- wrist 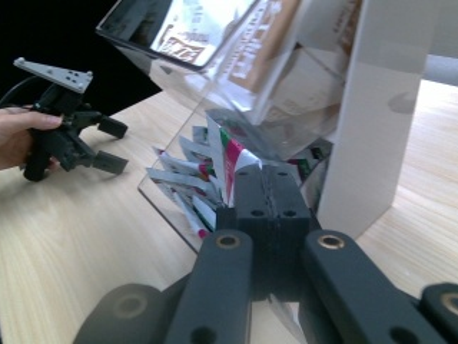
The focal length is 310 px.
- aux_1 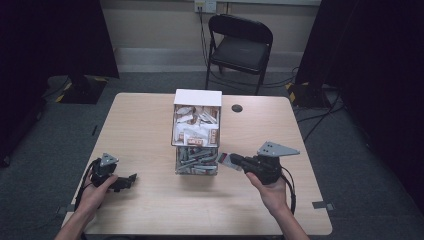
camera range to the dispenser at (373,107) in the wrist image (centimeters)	19.3
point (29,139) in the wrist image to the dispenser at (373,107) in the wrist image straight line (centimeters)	41.0
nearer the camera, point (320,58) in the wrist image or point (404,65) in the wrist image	point (320,58) in the wrist image
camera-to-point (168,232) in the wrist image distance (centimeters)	32.1
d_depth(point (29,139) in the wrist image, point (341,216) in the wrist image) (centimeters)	17.0
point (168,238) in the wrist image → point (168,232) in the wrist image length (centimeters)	0.8
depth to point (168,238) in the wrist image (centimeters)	31.4
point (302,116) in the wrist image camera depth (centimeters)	16.6
